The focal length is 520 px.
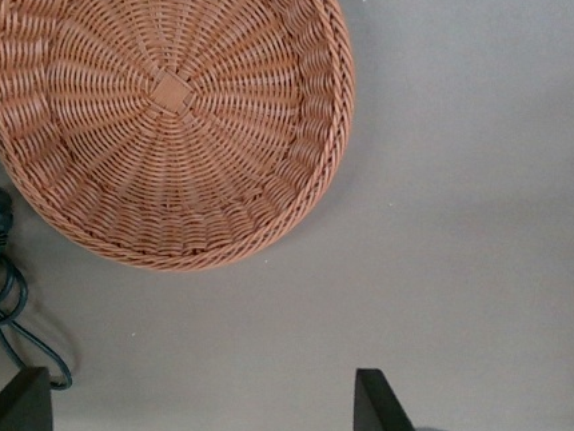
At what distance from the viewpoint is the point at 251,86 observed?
17.04 inches

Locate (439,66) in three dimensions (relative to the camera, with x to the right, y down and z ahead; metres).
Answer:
(0.129, -0.127, 0.449)

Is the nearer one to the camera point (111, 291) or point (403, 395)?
point (111, 291)

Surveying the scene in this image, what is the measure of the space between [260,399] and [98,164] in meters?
0.30

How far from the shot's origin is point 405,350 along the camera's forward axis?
54.3cm

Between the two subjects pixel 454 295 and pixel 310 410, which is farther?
pixel 310 410

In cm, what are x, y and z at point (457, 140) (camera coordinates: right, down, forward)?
(15.0, -6.7, 47.2)

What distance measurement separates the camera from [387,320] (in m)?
0.53

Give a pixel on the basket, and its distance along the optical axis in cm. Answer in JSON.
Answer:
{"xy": [170, 76], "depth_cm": 42.5}

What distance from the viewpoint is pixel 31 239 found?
1.588ft

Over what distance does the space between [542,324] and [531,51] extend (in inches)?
10.58

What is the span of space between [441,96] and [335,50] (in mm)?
122

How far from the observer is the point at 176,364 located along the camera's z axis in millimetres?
538

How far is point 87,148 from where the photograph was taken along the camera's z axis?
447 mm

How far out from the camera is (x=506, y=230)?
50.3 cm

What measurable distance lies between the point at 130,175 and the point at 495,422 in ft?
1.53

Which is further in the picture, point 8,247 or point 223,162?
point 8,247

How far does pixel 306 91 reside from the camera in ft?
1.42
